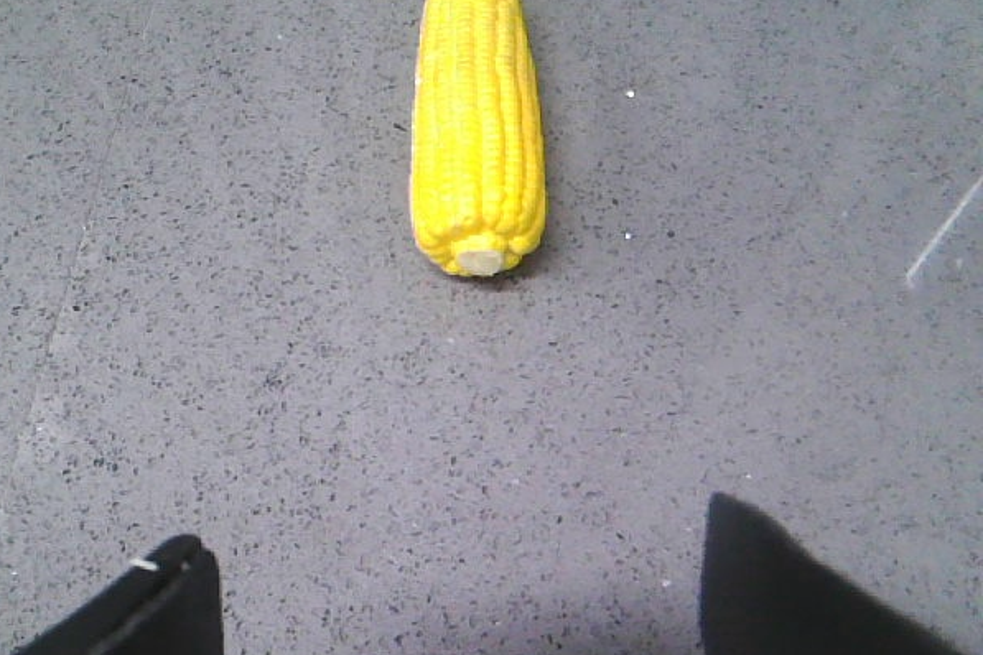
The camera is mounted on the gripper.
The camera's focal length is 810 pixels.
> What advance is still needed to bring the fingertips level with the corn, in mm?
197 mm
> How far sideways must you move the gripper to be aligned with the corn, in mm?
5 mm to the right
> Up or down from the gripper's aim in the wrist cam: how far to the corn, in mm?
29 mm up
